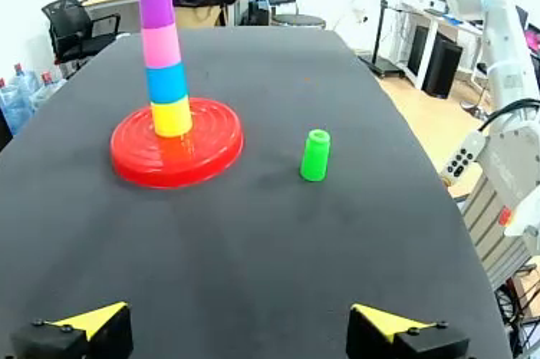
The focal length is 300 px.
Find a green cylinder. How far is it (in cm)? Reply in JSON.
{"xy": [315, 160], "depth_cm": 31.3}
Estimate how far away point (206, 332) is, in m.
0.215
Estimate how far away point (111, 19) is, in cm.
253.0
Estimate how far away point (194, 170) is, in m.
0.325
